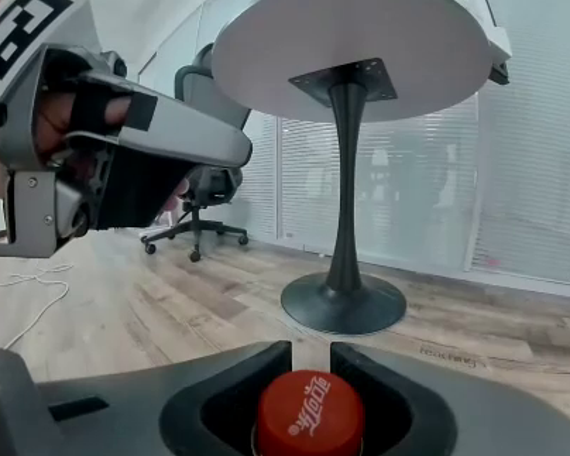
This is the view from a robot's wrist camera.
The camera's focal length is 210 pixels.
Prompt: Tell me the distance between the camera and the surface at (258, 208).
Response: The camera is 144.6 cm from the surface at (258, 208).

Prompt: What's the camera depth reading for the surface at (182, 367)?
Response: Somewhere near 6.7 cm.

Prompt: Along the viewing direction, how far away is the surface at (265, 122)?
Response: 131.0 cm from the camera.

